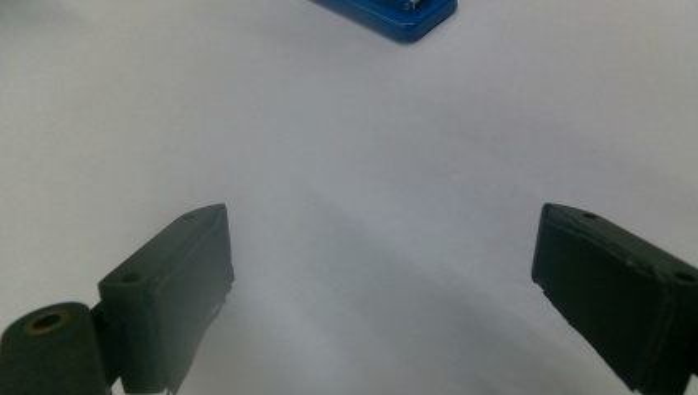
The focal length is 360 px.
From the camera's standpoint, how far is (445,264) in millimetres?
136

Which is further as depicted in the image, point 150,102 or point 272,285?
point 150,102

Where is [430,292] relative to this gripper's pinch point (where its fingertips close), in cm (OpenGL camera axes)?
(2.2, -2.6, -2.0)

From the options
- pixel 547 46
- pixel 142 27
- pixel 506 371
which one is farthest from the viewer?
pixel 142 27

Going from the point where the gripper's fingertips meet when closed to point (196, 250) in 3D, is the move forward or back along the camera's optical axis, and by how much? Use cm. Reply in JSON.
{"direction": "back", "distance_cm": 3.5}

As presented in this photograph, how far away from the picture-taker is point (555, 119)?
0.163 metres

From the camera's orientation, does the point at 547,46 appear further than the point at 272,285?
Yes

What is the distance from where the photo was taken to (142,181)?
0.172m

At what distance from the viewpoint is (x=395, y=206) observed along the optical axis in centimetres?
15.1

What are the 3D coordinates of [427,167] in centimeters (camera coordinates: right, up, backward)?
(3.5, 1.4, -15.9)

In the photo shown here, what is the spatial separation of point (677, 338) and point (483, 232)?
81 mm

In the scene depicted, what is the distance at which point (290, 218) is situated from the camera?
0.154 metres

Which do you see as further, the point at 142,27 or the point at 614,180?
the point at 142,27

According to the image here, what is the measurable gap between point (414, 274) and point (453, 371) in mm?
35

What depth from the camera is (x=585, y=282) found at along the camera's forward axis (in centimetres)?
7.6

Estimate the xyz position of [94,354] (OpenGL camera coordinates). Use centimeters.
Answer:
(-3.9, -2.4, -5.5)

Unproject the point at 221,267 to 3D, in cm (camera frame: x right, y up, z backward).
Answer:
(-3.2, -1.7, -9.0)

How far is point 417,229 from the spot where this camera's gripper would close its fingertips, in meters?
0.038

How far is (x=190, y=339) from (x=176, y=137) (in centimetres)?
13.7

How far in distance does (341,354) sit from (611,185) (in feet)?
0.416

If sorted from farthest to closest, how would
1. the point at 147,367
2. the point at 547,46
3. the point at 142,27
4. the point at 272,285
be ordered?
the point at 142,27, the point at 547,46, the point at 272,285, the point at 147,367

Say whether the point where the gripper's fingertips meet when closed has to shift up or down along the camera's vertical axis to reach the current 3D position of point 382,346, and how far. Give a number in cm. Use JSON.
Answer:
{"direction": "down", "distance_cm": 4.4}

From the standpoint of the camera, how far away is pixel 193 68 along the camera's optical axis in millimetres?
209

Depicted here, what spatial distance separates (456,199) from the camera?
0.489ft

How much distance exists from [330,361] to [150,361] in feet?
0.240

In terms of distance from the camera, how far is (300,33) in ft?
0.699

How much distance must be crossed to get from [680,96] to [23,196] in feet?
1.035
